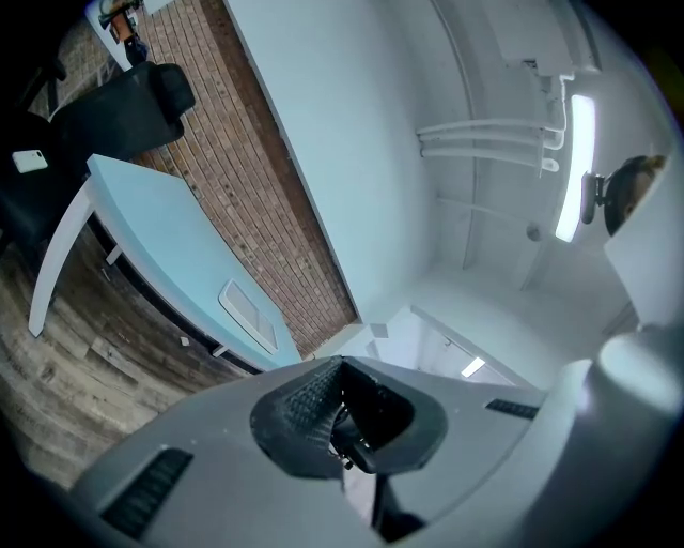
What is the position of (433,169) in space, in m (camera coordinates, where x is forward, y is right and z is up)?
(1.673, 1.159, 1.346)

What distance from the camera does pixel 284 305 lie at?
1505 millimetres

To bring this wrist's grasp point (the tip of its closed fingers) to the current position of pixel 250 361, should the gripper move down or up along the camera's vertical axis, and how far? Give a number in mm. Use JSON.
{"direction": "down", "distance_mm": 277}

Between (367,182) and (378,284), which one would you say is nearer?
(367,182)

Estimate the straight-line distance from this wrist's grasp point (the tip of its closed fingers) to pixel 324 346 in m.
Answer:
2.166

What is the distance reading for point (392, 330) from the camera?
7.251 ft

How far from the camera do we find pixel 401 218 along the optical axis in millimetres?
1705

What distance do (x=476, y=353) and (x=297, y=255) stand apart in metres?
2.388

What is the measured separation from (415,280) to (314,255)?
1.773 meters

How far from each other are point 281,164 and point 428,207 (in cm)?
182.0

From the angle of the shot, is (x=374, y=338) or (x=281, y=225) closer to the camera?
(x=281, y=225)

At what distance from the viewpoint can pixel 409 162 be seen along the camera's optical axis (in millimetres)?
1433

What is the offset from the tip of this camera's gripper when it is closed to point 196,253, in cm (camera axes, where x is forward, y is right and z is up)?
(38.5, -57.0, 14.0)

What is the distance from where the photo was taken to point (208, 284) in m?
0.479

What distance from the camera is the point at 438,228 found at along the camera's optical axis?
227.1 cm

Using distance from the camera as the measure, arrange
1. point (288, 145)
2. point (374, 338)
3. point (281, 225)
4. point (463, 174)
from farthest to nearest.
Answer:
point (374, 338)
point (463, 174)
point (281, 225)
point (288, 145)

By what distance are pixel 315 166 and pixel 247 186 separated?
1.635ft

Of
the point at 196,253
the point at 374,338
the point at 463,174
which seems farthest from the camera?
the point at 374,338

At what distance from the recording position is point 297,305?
1588 millimetres

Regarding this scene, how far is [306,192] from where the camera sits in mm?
1120

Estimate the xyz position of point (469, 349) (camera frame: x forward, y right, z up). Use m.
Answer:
(1.649, 1.639, -0.948)

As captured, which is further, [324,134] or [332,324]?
[332,324]

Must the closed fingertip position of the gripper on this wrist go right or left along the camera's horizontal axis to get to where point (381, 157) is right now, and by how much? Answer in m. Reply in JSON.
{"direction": "right", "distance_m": 0.343}

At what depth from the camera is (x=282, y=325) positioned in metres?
1.142

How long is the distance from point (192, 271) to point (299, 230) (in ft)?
3.155

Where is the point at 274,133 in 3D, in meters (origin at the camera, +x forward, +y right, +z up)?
(0.864, -0.475, 0.998)

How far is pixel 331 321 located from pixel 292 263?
957 millimetres
